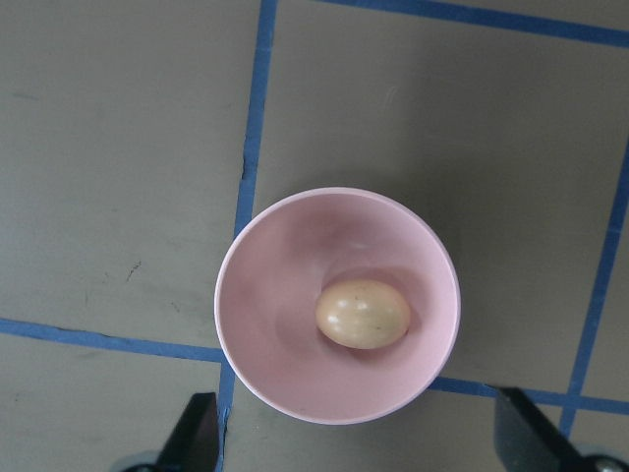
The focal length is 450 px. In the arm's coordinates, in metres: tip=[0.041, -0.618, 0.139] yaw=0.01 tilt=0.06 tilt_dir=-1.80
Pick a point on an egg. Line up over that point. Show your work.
Egg: pixel (364, 314)
Spot straight below the gripper: (340, 304)
Error right in the image ≈ 0.014 m
Error up in the image ≈ -0.005 m
Image right, in the arm's axes = (cos(yaw), sin(yaw)) = (cos(0.01), sin(0.01)) = (1.000, 0.010)
Image up, in the arm's axes = (-sin(yaw), cos(yaw)) = (-0.010, 1.000)
Move = error right * image right + error up * image up = 0.014 * (1.000, 0.010) + (-0.005) * (-0.010, 1.000) = (0.014, -0.005) m
Goal = tip + move = (0.041, -0.618) + (0.014, -0.005) = (0.055, -0.623) m
Distance to move = sqrt(0.014^2 + (-0.005)^2) = 0.015 m
Lined up before moving (within 0.02 m)? 0.015 < 0.02, so yes
